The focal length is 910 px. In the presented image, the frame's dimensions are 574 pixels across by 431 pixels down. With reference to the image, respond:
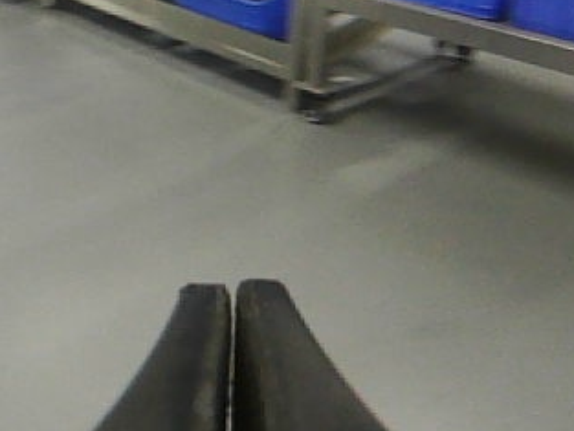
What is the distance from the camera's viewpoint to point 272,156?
227.9 cm

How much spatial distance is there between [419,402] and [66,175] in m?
1.047

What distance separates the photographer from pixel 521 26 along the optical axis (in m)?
2.089

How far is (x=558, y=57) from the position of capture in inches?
77.93

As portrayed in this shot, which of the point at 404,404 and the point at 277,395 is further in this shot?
the point at 404,404

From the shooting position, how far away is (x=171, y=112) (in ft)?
8.181

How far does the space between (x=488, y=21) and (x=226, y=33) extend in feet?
2.883

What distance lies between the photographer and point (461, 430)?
146.5 centimetres

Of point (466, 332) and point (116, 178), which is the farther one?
point (116, 178)

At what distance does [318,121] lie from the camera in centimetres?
246.5

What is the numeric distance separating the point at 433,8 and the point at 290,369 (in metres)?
2.190

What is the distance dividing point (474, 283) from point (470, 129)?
745 mm

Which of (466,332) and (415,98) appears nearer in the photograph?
(466,332)

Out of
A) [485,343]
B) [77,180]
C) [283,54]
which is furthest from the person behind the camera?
[283,54]

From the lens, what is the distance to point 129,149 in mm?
2279

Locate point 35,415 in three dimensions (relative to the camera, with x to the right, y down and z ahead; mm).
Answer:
(-394, 312, 1446)

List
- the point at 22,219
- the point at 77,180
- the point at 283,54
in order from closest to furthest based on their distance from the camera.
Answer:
the point at 22,219 → the point at 77,180 → the point at 283,54

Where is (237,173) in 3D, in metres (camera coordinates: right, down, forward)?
(-0.119, -0.101, 2.193)

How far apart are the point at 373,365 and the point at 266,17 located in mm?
1282

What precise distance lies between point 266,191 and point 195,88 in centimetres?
65.4

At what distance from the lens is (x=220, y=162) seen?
223.8cm

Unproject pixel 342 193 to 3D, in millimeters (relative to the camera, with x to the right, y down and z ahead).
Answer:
(128, -51, 2122)

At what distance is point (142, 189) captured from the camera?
6.894ft
